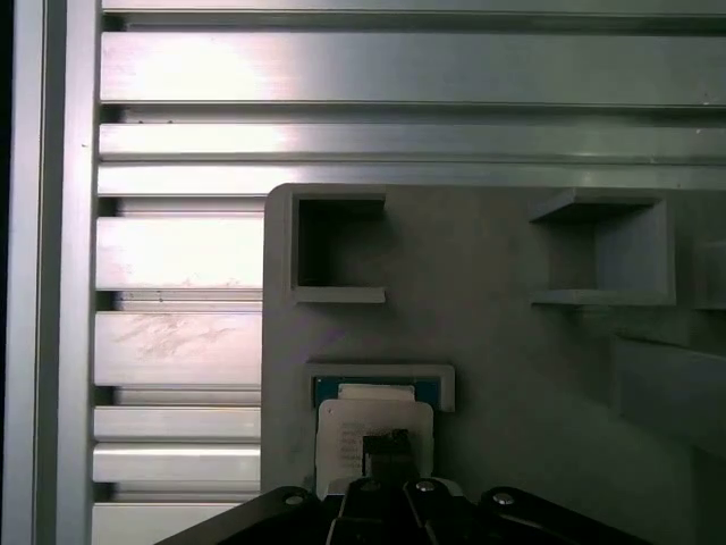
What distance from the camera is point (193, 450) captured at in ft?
0.616

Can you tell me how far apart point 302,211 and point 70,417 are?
0.444ft

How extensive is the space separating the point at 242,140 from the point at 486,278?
0.386 ft

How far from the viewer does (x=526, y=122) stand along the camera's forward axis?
0.193 metres

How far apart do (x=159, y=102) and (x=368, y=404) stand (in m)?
0.152

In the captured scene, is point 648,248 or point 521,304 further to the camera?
point 521,304

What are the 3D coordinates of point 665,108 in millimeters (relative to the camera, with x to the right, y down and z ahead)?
(132, -73, 192)

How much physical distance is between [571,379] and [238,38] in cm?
20.0

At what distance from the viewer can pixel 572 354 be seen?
182 millimetres

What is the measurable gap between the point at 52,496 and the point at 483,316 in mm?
195

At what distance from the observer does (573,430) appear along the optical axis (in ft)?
0.594

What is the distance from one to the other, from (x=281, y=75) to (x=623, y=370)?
186 mm

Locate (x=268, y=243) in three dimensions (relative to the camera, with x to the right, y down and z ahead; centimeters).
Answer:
(-3.8, -1.4, 18.5)

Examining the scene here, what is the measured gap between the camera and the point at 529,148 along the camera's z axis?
192 millimetres

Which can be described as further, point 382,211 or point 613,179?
point 613,179

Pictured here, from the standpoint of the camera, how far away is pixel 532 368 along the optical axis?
18.1 cm

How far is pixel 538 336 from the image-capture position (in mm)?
182

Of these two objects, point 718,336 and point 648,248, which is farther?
point 718,336

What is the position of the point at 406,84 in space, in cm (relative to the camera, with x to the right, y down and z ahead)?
(2.0, -8.2, 19.2)

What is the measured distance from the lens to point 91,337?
0.620 ft

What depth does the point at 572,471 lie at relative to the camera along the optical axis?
181 millimetres
